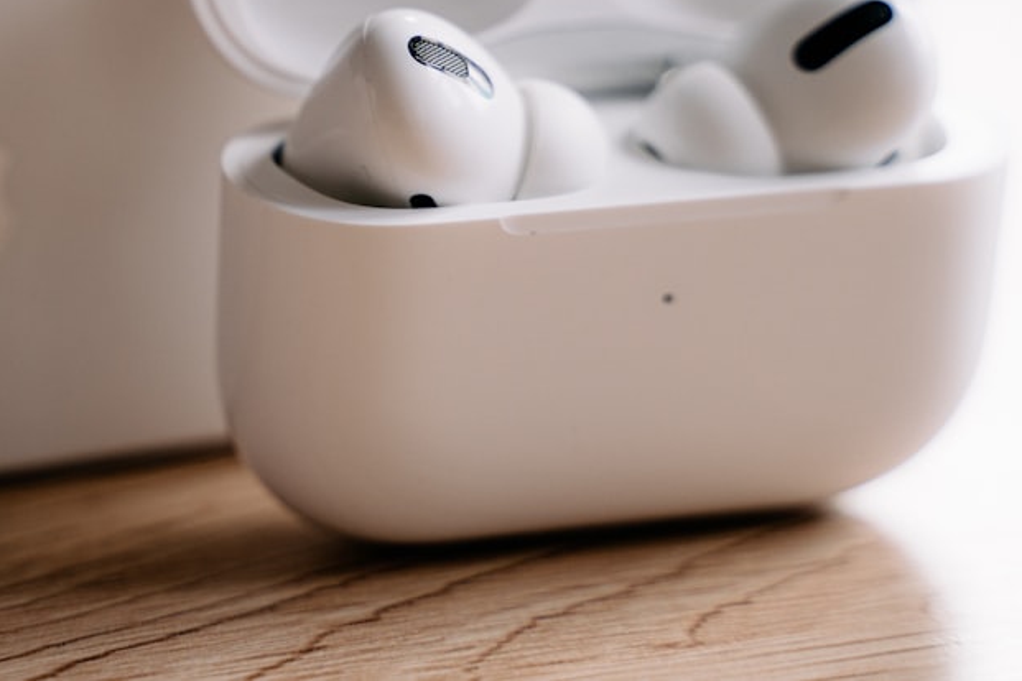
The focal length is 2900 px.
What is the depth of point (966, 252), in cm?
22.2
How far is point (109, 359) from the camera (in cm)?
24.5
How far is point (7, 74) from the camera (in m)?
0.235
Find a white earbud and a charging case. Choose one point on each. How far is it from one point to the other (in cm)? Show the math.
White earbud: pixel (436, 122), depth ≈ 21.1 cm
Charging case: pixel (621, 264), depth ≈ 21.6 cm
Difference across the image ≈ 1.8 cm
Depth difference = 21.6 - 21.1 = 0.5 cm
Total distance = √(difference across the image² + depth difference²) = √(1.8² + 0.5²) = 1.9 cm
